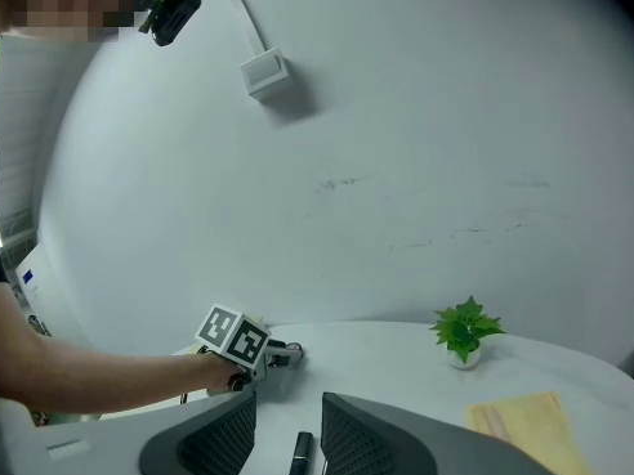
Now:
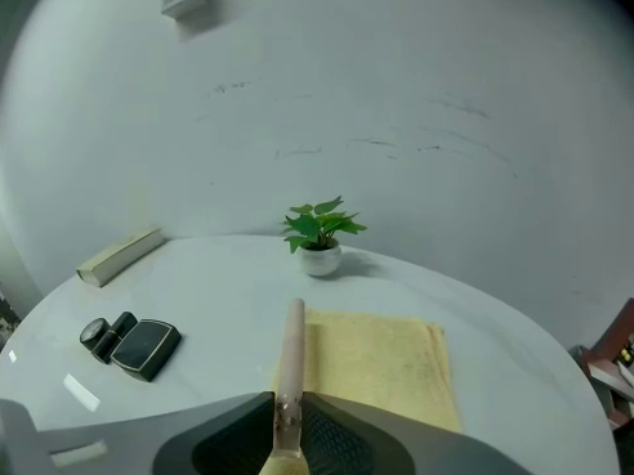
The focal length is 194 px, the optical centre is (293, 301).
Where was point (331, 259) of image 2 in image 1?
[477, 355]
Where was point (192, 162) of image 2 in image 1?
[301, 256]
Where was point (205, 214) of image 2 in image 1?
[314, 303]
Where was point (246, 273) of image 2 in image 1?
[396, 371]
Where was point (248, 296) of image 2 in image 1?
[415, 398]
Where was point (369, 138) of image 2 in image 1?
[469, 227]
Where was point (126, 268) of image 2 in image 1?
hidden
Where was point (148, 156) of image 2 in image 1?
[248, 248]
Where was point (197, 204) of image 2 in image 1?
[306, 294]
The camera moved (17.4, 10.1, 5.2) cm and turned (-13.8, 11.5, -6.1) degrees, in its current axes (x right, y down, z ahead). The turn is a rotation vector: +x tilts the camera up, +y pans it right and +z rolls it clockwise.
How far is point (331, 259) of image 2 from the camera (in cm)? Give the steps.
Same point in image 1: (477, 355)
Lens distortion: too large to triangulate
Depth ~ 24.4 cm
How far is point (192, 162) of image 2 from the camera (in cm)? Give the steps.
Same point in image 1: (301, 256)
Lens distortion: too large to triangulate
Depth ~ 35.1 cm
